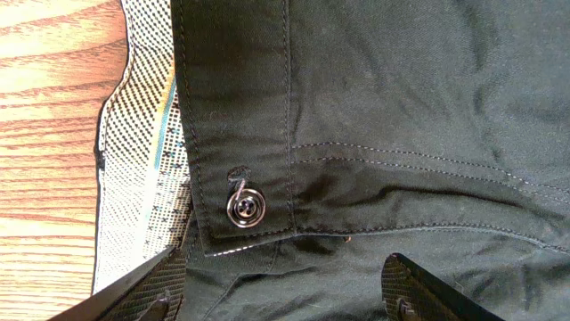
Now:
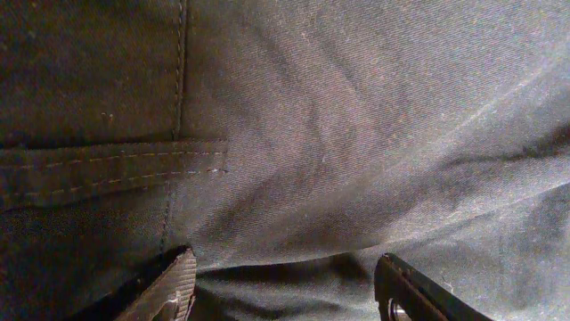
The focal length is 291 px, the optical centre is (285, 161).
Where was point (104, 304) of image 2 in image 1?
on the gripper
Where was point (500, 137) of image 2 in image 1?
out of view
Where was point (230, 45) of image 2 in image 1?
out of view
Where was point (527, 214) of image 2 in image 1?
out of view
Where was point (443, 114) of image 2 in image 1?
out of view
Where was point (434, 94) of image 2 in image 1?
out of view
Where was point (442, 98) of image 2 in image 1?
out of view
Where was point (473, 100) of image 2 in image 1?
out of view
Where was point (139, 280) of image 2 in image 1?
on the gripper
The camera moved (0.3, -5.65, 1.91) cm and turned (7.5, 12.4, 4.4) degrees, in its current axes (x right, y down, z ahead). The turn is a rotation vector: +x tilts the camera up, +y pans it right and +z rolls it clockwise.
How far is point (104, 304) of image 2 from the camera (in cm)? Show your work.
Same point in image 1: it moves with the camera, so can't triangulate
Depth ≈ 5.8 cm
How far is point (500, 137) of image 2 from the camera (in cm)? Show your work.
Same point in image 1: out of view, so can't triangulate
Depth ≈ 12.0 cm
